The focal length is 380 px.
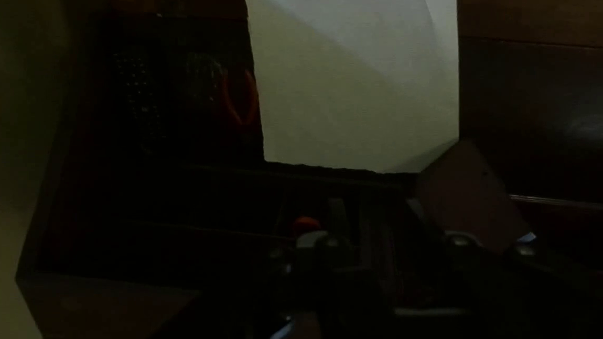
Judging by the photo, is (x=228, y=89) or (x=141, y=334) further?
(x=228, y=89)

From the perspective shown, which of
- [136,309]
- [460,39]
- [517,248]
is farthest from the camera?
[460,39]

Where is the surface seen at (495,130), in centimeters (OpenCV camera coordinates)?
(27.1, -5.5, 53.6)

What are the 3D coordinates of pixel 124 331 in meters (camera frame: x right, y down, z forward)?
(-0.205, 0.188, 0.445)

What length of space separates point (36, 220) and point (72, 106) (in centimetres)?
14.1

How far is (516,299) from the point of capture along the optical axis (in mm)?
91

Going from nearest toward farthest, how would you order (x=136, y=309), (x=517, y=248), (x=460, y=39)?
(x=517, y=248) < (x=136, y=309) < (x=460, y=39)

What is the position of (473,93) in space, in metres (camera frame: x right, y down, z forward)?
(0.230, -0.103, 0.515)

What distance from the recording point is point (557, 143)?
0.54 metres

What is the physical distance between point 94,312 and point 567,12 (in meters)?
0.65

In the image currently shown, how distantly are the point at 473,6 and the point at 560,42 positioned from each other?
4.68 inches

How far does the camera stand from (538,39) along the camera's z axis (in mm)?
473

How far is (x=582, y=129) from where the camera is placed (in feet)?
1.71

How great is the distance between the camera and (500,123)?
53.1 centimetres

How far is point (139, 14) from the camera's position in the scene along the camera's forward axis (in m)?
0.52

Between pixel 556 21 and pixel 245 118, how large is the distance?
16.29 inches

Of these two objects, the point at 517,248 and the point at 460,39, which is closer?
the point at 517,248

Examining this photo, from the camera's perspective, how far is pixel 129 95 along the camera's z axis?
0.54m

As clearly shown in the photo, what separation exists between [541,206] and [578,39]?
0.790ft

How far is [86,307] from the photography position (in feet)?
1.41

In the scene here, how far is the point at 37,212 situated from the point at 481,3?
1.872ft

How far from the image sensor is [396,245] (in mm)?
497

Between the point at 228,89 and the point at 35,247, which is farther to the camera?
the point at 228,89
